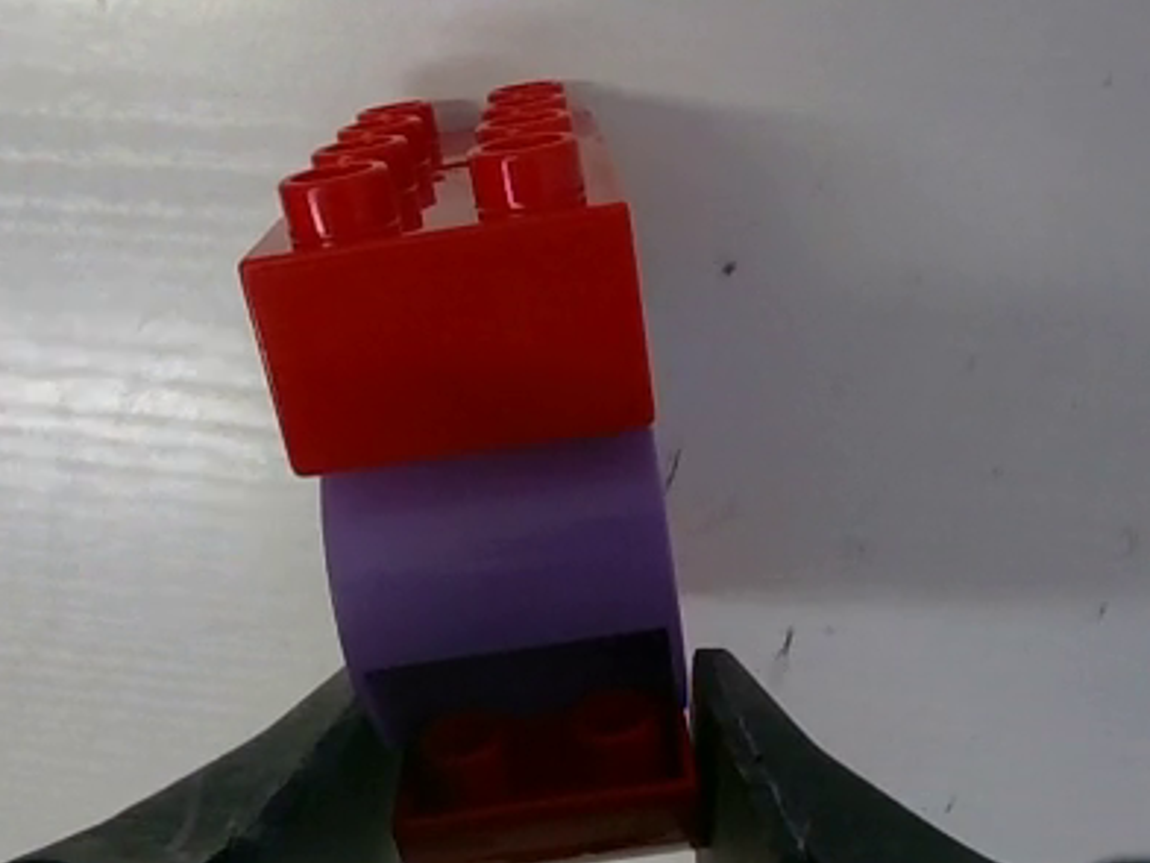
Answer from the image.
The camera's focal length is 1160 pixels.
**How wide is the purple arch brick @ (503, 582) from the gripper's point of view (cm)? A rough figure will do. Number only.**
3

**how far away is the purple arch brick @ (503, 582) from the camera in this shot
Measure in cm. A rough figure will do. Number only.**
11

